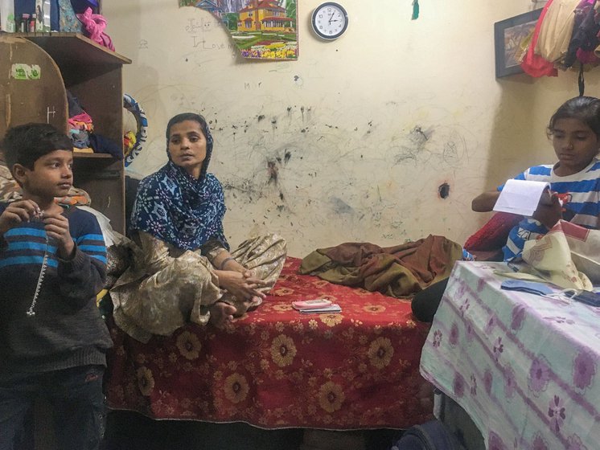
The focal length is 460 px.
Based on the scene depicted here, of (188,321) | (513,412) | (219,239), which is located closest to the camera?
(513,412)

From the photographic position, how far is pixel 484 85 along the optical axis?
2.51m

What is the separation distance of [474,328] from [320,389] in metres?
0.68

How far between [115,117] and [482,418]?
1831mm

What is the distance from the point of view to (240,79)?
254 cm

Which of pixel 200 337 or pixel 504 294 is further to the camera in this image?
pixel 200 337

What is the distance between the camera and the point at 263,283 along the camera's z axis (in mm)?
1798

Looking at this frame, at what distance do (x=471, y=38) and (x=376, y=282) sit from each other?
144 centimetres

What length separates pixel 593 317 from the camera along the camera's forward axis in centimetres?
88

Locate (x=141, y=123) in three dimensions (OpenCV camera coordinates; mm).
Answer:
(-798, -511, 2326)

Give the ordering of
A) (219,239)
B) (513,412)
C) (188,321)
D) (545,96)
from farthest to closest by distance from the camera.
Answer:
(545,96) → (219,239) → (188,321) → (513,412)

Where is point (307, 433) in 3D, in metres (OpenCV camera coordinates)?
(0.03, 0.75, 1.66)

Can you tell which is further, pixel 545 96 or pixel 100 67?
pixel 545 96

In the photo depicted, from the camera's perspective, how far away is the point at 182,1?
8.20ft

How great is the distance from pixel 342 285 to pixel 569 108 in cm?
119

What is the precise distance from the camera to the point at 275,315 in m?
1.69

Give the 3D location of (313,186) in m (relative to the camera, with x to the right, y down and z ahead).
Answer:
(0.07, -0.22, 2.61)

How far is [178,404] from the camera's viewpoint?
5.49 feet

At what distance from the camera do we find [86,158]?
202cm

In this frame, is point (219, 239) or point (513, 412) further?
point (219, 239)

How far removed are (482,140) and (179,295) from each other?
1862 millimetres

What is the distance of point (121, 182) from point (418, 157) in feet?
5.08

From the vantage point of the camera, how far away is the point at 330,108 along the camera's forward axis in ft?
8.34
